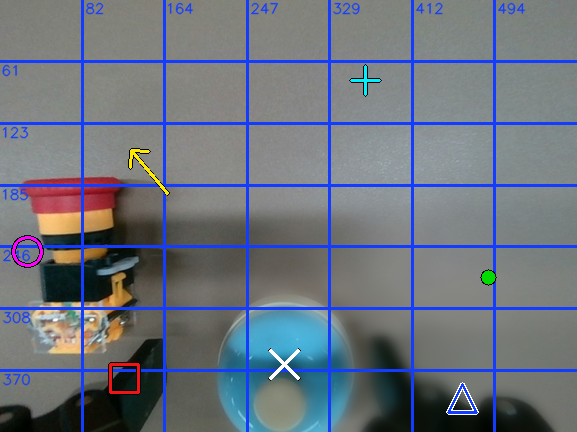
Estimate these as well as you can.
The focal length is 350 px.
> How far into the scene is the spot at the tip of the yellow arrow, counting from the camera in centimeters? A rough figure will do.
I'd estimate 17 cm.
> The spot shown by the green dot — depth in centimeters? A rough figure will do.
Approximately 16 cm.
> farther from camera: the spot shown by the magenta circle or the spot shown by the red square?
The spot shown by the magenta circle.
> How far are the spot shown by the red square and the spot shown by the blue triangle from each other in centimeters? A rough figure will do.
They're about 15 cm apart.
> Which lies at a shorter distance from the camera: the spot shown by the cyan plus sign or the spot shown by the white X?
It looks like the spot shown by the white X is nearer.
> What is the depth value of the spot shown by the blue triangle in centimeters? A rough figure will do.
Estimated at 17 cm.
